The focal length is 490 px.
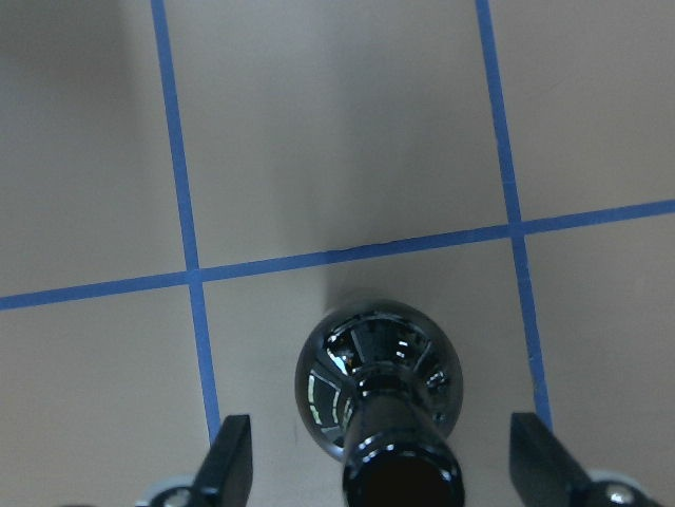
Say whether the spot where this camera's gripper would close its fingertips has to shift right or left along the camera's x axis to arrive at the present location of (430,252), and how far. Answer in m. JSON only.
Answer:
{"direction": "right", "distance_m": 0.053}

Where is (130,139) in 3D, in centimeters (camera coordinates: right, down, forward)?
(-15.8, -8.4, 36.3)

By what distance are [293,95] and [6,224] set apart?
0.773 ft

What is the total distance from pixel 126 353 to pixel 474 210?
0.910ft

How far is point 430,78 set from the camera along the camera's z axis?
0.360 m

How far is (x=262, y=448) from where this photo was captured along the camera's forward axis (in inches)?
14.08

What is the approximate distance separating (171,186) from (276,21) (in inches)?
5.72

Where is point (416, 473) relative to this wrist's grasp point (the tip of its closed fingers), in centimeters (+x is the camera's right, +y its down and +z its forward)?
(0.6, -0.5, -4.3)

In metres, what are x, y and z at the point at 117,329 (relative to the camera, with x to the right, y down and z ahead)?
(-0.166, 0.056, 0.361)

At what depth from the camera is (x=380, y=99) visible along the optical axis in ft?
1.182

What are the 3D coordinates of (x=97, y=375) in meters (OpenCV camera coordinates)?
(-0.181, 0.091, 0.361)

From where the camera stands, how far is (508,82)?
359 millimetres

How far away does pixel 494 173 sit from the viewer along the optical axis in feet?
1.175

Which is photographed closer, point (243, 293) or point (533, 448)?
point (533, 448)

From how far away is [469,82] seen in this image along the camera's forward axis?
0.359m

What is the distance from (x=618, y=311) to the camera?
0.355 metres

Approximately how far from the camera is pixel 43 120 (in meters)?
0.365

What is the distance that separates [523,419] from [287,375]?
0.785 ft

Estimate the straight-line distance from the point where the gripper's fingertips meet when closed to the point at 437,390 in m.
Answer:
0.047

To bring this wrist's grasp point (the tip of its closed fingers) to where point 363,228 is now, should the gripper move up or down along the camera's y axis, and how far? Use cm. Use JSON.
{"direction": "up", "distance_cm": 7.6}

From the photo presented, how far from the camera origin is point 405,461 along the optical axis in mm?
118

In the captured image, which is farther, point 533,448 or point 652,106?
point 652,106

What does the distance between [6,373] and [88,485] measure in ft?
0.338

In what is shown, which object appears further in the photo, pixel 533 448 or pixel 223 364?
pixel 223 364

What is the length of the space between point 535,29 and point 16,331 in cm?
44.5
